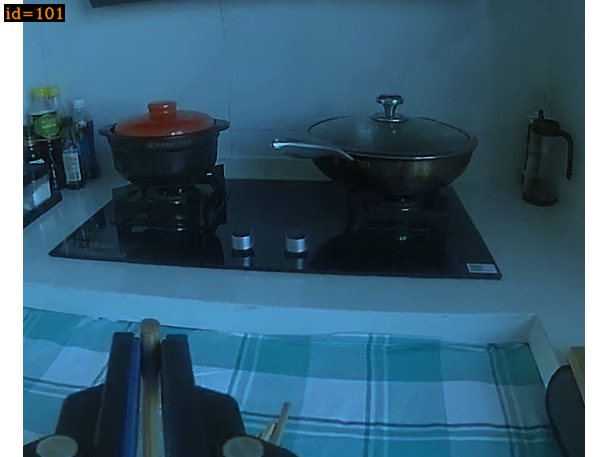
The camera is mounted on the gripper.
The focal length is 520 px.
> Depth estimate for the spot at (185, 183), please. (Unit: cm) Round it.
94 centimeters from the camera.
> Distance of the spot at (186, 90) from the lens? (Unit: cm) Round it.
The spot at (186, 90) sits about 117 centimeters away.
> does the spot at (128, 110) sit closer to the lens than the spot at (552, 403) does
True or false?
False.
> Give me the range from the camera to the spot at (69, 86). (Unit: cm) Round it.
About 117 centimeters.
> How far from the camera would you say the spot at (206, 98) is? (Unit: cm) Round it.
It's 117 centimeters away.
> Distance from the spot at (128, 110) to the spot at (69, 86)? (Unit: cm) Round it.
That's roughly 17 centimeters.
